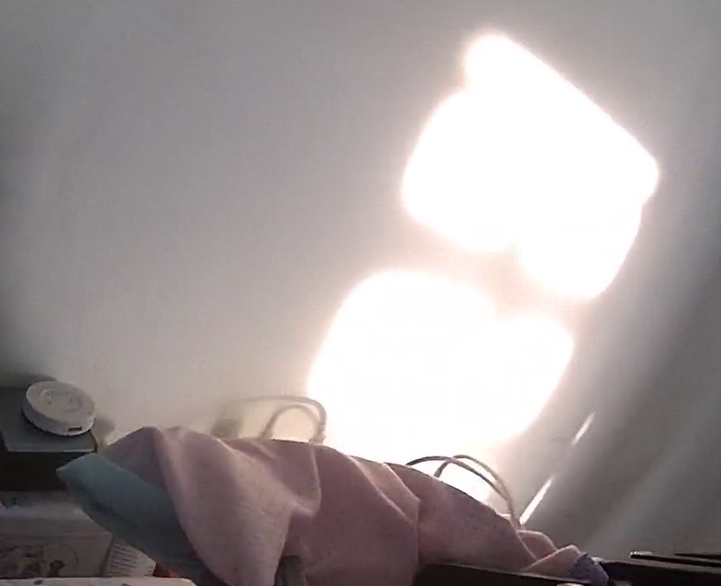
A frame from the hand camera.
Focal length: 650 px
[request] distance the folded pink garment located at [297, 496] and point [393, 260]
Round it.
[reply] about 11 in
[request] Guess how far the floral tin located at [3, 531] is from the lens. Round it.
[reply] about 11 in
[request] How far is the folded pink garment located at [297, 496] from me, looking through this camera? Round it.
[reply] about 7 in
